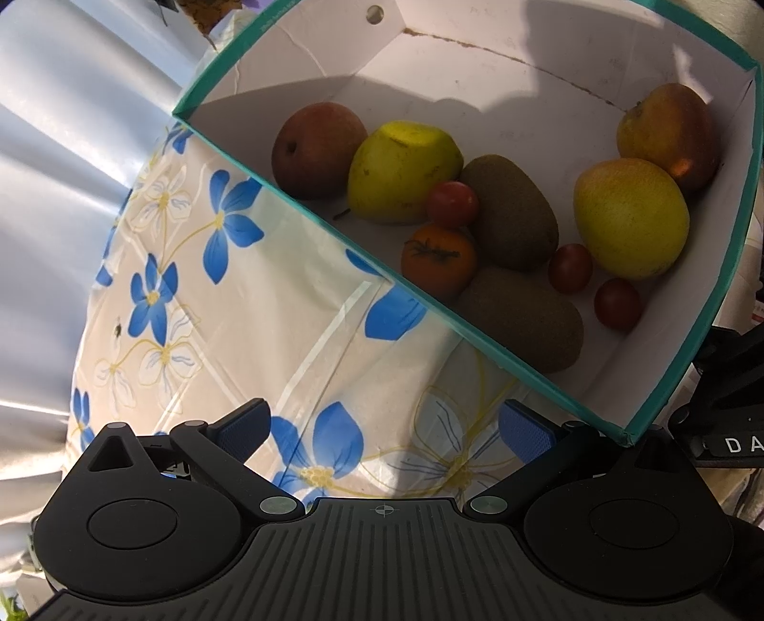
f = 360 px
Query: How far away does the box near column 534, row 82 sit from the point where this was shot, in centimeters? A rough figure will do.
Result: 21
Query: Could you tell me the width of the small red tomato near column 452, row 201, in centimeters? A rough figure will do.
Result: 3
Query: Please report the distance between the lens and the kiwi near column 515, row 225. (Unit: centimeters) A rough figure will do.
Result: 17
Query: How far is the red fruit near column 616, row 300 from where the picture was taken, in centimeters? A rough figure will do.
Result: 16
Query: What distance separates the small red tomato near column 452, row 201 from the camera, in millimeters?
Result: 167
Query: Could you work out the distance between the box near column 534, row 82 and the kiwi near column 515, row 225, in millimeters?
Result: 147
